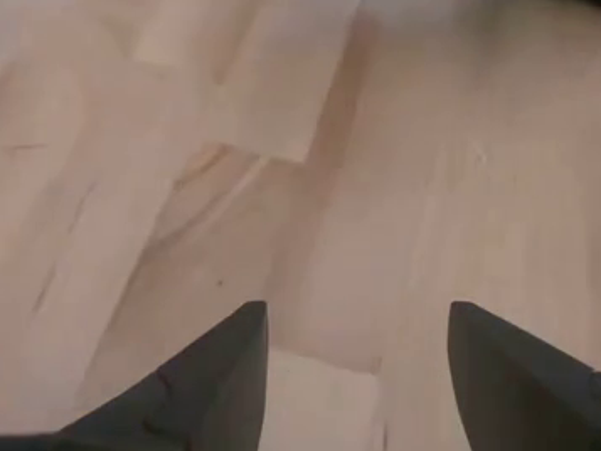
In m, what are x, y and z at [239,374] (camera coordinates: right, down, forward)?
(-0.008, 0.021, 0.076)

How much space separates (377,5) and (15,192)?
0.641ft

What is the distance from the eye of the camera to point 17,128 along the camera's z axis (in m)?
0.226

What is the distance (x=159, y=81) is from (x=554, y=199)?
0.587ft

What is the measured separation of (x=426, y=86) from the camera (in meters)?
0.256

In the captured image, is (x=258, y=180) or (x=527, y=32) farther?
(x=527, y=32)

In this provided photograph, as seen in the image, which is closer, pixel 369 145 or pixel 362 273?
pixel 362 273

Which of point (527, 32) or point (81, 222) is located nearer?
point (81, 222)

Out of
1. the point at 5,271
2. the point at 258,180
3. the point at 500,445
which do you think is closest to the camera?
the point at 500,445

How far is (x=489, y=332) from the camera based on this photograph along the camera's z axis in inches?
3.51

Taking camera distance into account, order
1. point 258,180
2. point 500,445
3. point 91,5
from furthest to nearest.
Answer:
point 91,5 > point 258,180 > point 500,445

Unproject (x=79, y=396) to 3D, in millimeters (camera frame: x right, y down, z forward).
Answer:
(-69, 54, 172)

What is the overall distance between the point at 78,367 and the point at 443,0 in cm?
25.1

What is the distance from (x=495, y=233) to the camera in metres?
0.216

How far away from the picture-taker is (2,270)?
0.633 feet

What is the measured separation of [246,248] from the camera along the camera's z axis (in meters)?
0.204

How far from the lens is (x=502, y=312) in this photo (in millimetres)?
198

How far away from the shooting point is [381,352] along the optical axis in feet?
0.612

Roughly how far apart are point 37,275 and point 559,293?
0.191 meters

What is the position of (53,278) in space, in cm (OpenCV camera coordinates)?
(-8.7, 1.9, 19.2)

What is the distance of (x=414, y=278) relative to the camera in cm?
20.3

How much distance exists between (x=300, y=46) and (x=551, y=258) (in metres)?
0.149

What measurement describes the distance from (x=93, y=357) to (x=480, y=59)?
0.220 metres
